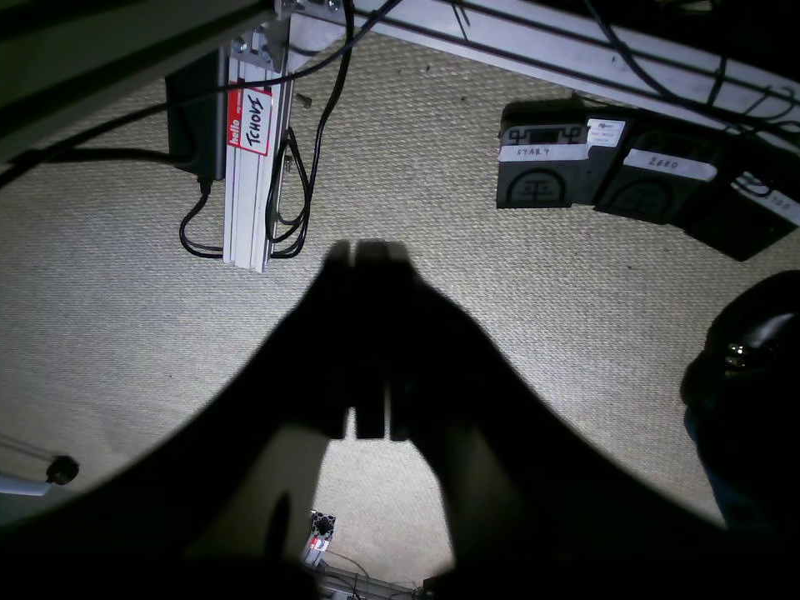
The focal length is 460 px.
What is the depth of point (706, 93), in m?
0.434
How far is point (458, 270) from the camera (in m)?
0.689
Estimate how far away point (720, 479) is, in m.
0.599
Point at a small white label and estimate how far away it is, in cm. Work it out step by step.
Location: (654, 161)
Edge pixels: (627, 156), (716, 174)
Apparent span = sqrt((716 - 627)**2 + (174 - 156)**2) = 91 px
Actual span ~ 10.1 cm
Distance from the camera = focal length * actual span / apparent span = 460 * 10.1 / 91 = 51.1 cm
